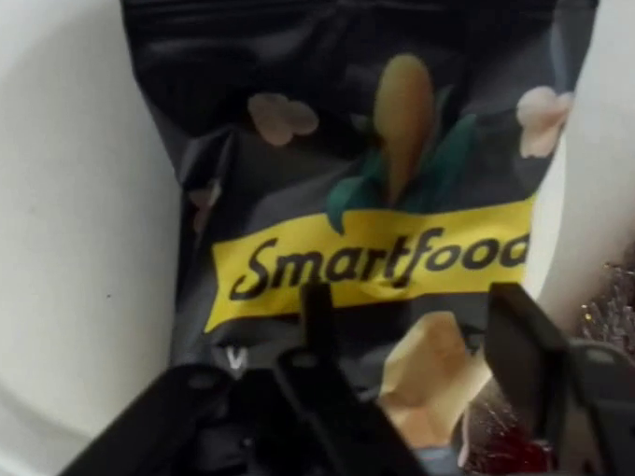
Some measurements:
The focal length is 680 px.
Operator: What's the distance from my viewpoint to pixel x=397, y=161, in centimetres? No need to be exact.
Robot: 17 cm
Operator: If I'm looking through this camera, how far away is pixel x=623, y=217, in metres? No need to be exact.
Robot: 0.27 m
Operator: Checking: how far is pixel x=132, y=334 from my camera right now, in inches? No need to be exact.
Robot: 9 in
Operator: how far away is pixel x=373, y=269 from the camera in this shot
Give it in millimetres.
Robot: 180 mm
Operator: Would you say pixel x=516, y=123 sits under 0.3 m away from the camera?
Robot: yep
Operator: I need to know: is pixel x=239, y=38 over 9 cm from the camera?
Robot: yep
